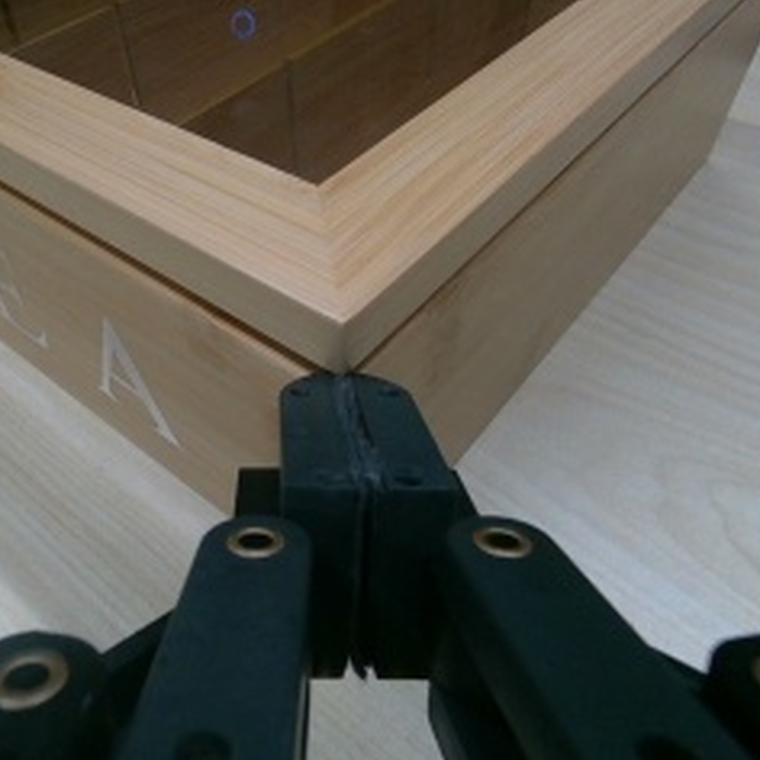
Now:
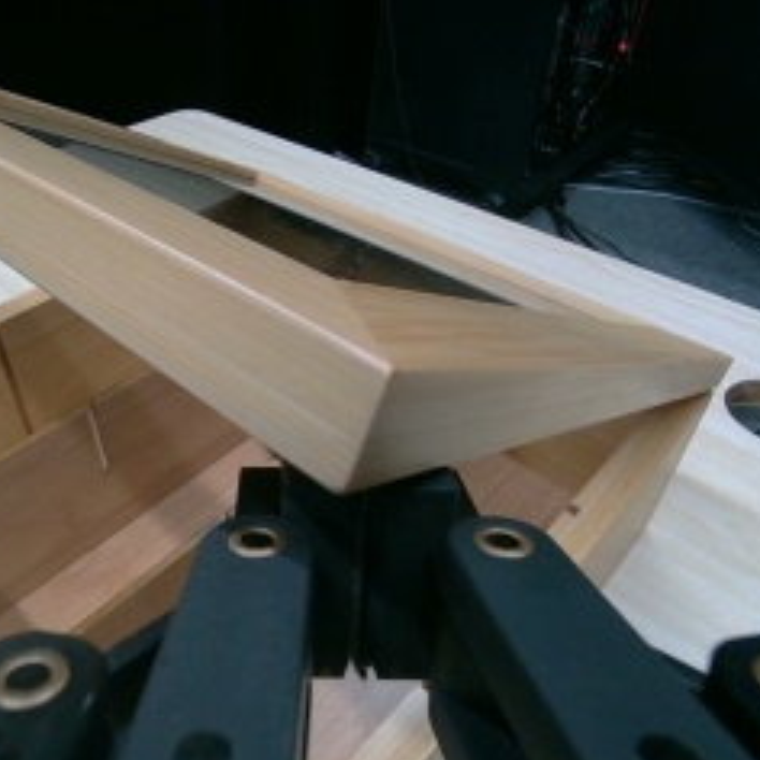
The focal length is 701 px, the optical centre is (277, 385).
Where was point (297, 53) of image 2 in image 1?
out of view
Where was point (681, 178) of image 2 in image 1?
out of view
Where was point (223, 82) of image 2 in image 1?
out of view
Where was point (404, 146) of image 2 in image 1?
out of view
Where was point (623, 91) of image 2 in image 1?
out of view
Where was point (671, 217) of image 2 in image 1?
hidden
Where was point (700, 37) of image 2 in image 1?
out of view
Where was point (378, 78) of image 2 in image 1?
out of view
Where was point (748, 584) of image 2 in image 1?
out of view
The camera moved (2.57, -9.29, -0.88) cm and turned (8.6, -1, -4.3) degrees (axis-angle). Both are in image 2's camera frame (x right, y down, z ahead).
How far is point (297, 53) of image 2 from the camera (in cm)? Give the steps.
Match in image 1: out of view, so can't triangulate
Depth by eye ≈ 167.3 cm
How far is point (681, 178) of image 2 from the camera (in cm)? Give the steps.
Match in image 1: out of view, so can't triangulate
Depth by eye ≈ 205.0 cm
